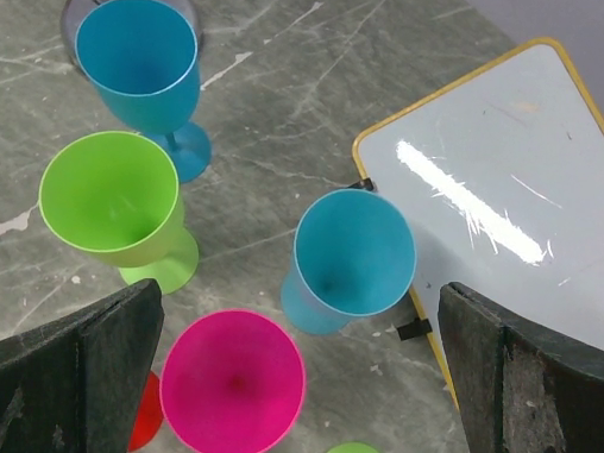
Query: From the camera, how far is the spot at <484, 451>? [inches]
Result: The spot at <484, 451> sits about 4.3in away.
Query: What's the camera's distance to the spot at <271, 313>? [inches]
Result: 17.6in or so.
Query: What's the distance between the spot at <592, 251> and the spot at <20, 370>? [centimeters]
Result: roughly 41.7cm
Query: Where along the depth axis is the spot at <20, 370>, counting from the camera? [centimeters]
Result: Approximately 7.7cm.
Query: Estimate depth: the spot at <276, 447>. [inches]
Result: Roughly 16.1in from the viewpoint.
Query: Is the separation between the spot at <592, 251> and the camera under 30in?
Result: yes
